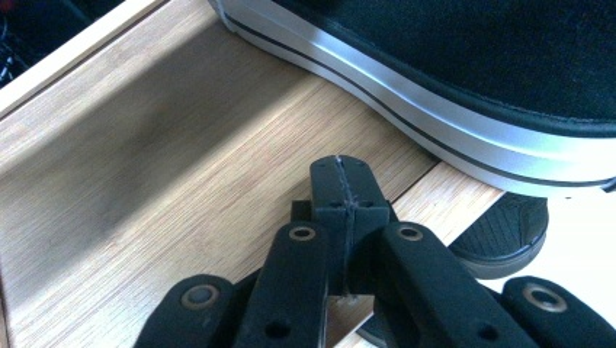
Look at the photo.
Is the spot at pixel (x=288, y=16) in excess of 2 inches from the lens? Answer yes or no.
Yes.
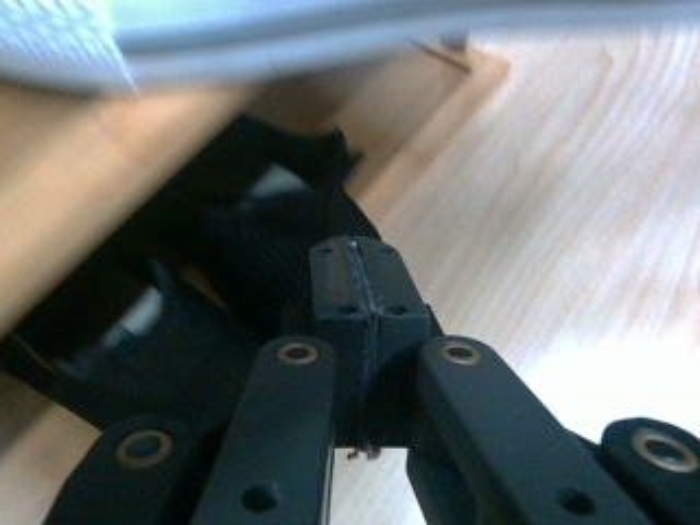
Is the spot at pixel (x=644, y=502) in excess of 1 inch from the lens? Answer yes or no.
Yes.
